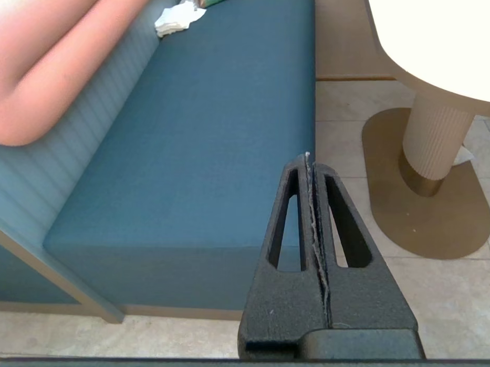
(1) the table pedestal located at <430, 208>, width
Give it in inches.
Solution: 15.2 in
(2) So how far away from us is the table pedestal located at <430, 208> in this picture (inches)?
Solution: 44.1 in
